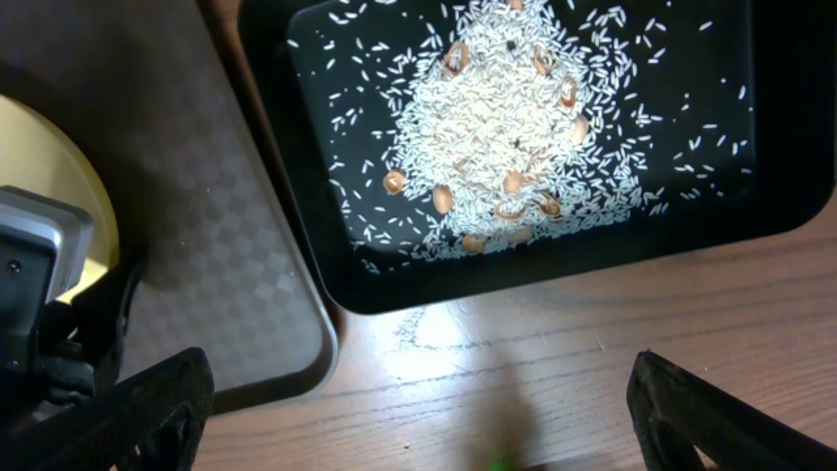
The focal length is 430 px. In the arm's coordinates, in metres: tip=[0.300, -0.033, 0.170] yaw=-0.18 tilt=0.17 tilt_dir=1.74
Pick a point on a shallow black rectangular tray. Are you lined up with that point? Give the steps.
Shallow black rectangular tray: pixel (786, 28)
Going straight down, the gripper lands at: (433, 214)
Gap right in the picture ≈ 0.175 m
Gap up in the picture ≈ 0.104 m
Picture right, in the arm's axes = (cos(yaw), sin(yaw)) = (cos(-0.18), sin(-0.18)) = (0.984, -0.179)
Picture up, in the arm's axes = (-sin(yaw), cos(yaw)) = (0.179, 0.984)
Move = gap right * picture right + gap up * picture up = 0.175 * (0.984, -0.179) + 0.104 * (0.179, 0.984) = (0.191, 0.071) m
Goal = tip + move = (0.300, -0.033) + (0.191, 0.071) = (0.491, 0.038) m
Length of the move = sqrt(0.191^2 + 0.071^2) = 0.204 m
Lined up (within 0.02 m)? 0.204 >= 0.02, so no
